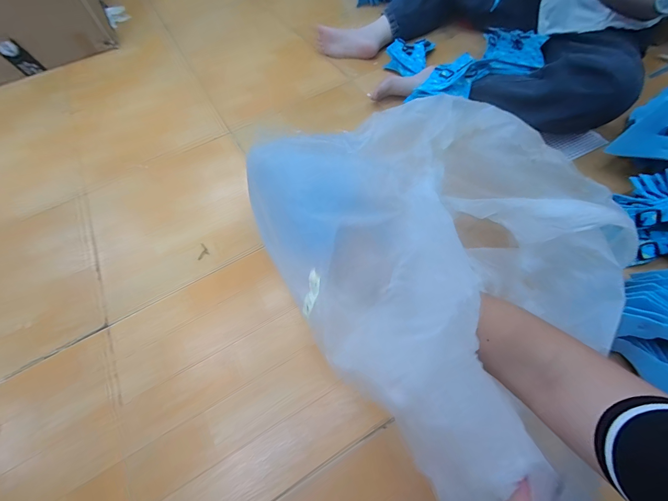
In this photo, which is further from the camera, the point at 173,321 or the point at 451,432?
the point at 173,321

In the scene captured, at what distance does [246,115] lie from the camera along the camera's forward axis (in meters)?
0.85

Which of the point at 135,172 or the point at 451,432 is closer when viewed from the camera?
the point at 451,432

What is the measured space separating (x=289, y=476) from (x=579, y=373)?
0.40m

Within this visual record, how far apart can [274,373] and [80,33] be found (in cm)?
138.7

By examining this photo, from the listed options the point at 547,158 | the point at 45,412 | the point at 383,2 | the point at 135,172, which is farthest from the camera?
the point at 383,2

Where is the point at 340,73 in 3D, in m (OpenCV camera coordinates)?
(0.020, -0.533, 0.895)

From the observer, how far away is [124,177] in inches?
29.94

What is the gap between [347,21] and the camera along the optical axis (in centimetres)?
112.7

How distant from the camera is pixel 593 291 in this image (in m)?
0.40

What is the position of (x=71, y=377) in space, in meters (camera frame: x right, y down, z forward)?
(-0.463, 0.225, 0.525)

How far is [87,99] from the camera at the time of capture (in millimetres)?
945

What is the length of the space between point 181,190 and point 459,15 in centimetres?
103.7

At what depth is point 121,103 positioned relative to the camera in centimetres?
91.9

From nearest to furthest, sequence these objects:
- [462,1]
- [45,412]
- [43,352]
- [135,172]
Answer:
[45,412], [43,352], [135,172], [462,1]

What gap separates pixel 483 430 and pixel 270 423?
1.169 feet

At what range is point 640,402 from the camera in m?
0.21

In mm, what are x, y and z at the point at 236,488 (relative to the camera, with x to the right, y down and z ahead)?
(-141, 342, 427)

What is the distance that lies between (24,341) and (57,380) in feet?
0.46

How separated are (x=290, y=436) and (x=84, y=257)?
23.07 inches

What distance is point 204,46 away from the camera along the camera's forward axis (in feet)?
3.67

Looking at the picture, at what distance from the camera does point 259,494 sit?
42.2cm

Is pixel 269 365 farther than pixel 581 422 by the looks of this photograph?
Yes
